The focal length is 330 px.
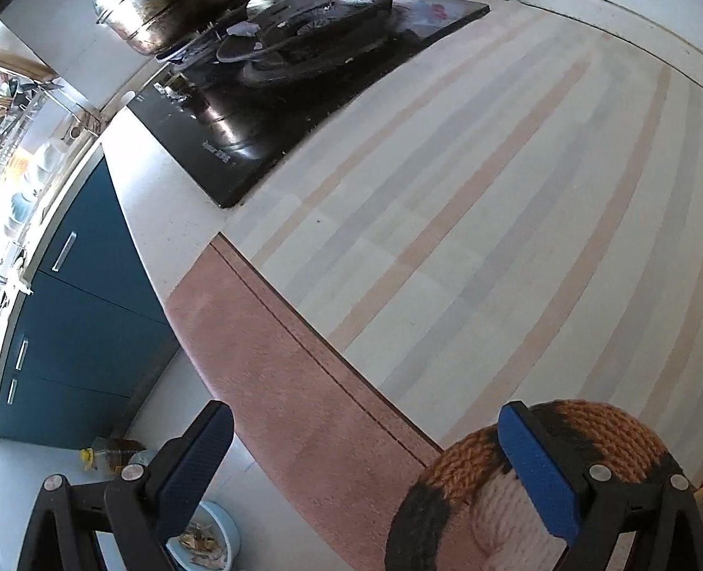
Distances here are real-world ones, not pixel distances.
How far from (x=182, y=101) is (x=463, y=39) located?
0.39 m

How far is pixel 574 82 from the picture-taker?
195mm

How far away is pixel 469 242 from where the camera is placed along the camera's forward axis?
0.17 meters

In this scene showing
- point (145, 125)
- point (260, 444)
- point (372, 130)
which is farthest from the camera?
point (145, 125)

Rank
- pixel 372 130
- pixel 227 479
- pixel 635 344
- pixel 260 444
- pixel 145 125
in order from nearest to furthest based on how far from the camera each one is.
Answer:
1. pixel 635 344
2. pixel 260 444
3. pixel 372 130
4. pixel 145 125
5. pixel 227 479

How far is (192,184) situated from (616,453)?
0.38 metres

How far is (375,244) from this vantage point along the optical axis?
18.8 cm

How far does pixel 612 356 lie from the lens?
12.1 centimetres

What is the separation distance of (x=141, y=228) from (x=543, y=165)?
0.37 m

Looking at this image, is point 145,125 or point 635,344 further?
point 145,125

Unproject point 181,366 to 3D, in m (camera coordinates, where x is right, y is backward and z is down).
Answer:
(-0.632, -1.070, 0.289)

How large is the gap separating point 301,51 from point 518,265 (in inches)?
11.71

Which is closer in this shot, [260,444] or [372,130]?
[260,444]

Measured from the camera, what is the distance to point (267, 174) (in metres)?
0.25

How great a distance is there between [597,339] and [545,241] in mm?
59

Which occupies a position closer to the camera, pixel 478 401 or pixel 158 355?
pixel 478 401

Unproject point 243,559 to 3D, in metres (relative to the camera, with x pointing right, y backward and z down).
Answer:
(-0.381, -0.776, 0.917)

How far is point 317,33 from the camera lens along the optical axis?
26.4cm

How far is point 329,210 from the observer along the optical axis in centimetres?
21.0

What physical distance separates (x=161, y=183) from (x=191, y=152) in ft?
0.16

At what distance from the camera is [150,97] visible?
0.47m

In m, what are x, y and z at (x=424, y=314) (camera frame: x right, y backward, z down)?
(0.037, -0.162, 0.015)

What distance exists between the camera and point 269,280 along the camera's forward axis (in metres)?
0.20
